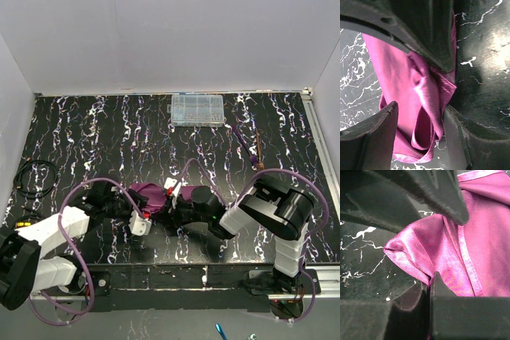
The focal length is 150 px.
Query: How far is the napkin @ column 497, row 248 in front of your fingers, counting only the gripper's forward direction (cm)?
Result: 1.7cm
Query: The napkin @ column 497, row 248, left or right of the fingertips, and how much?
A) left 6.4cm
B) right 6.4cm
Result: B
